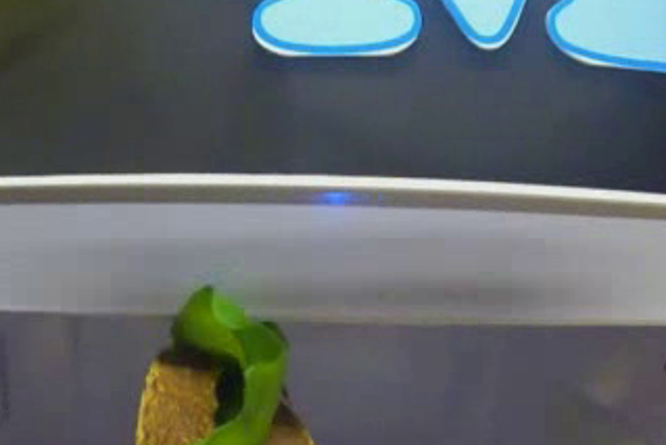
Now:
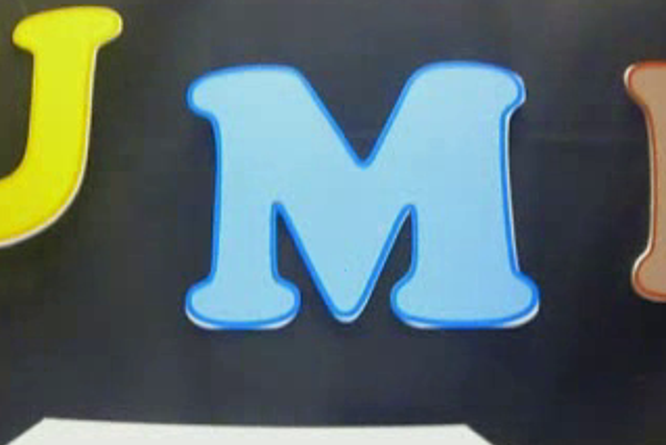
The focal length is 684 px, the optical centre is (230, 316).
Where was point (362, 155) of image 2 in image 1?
out of view
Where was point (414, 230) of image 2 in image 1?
out of view
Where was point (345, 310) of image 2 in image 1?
[486, 34]
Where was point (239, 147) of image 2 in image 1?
out of view
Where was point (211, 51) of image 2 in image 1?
out of view
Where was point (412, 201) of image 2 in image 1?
out of view
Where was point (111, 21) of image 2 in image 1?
out of view
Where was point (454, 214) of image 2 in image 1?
out of view
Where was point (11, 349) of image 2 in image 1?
out of view
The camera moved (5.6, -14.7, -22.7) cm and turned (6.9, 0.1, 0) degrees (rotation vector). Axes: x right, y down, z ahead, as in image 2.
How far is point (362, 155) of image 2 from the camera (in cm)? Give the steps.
Same point in image 1: out of view, so can't triangulate
Depth ≈ 63.8 cm
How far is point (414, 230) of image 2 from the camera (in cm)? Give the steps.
Same point in image 1: out of view, so can't triangulate
Depth ≈ 62.9 cm
